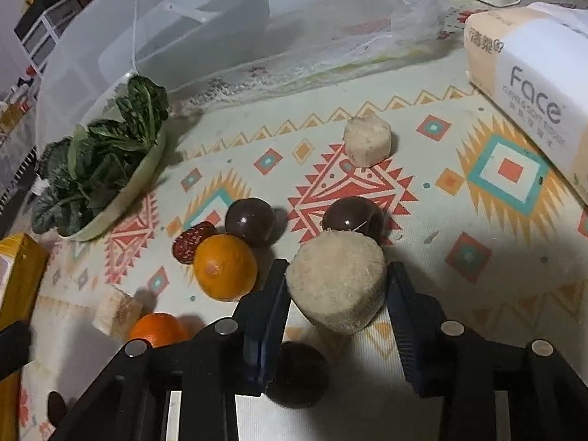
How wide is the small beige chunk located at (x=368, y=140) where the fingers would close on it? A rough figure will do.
3 centimetres.
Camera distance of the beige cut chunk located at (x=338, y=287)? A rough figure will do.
10 centimetres.
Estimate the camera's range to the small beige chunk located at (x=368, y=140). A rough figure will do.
17 centimetres.
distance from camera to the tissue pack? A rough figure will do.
10 centimetres.
